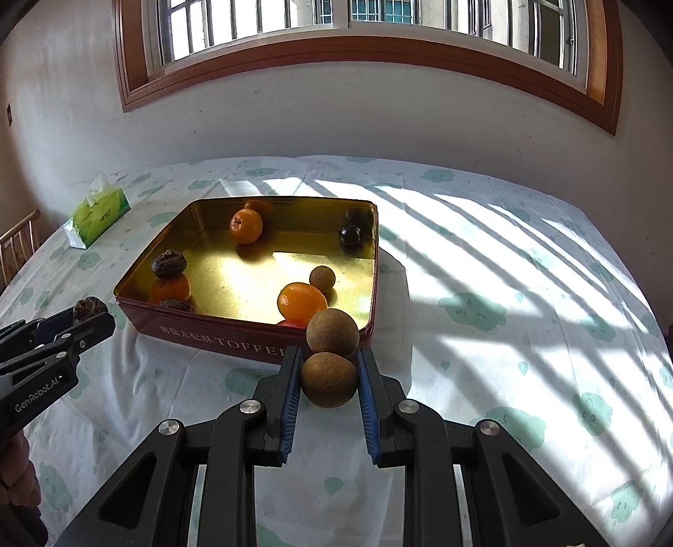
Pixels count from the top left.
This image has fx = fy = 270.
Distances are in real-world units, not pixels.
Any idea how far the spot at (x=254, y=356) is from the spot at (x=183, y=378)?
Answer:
66 millimetres
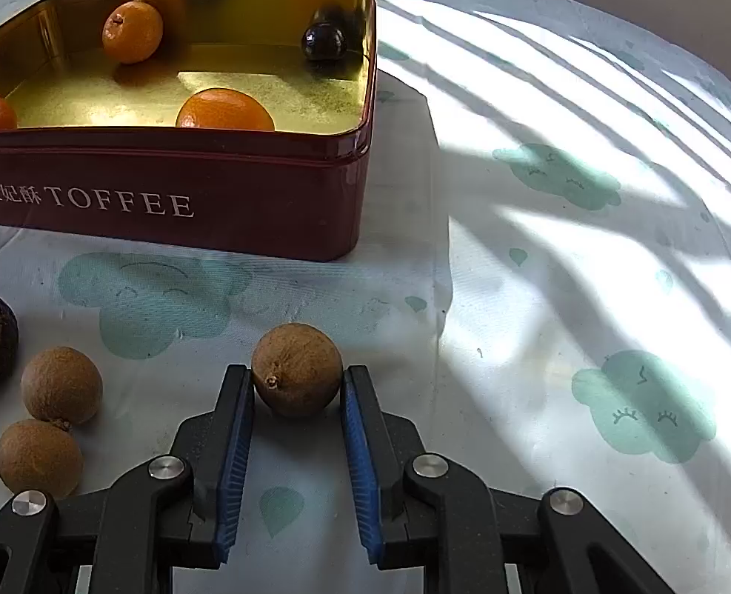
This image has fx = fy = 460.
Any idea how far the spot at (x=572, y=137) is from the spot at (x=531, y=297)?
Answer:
130 millimetres
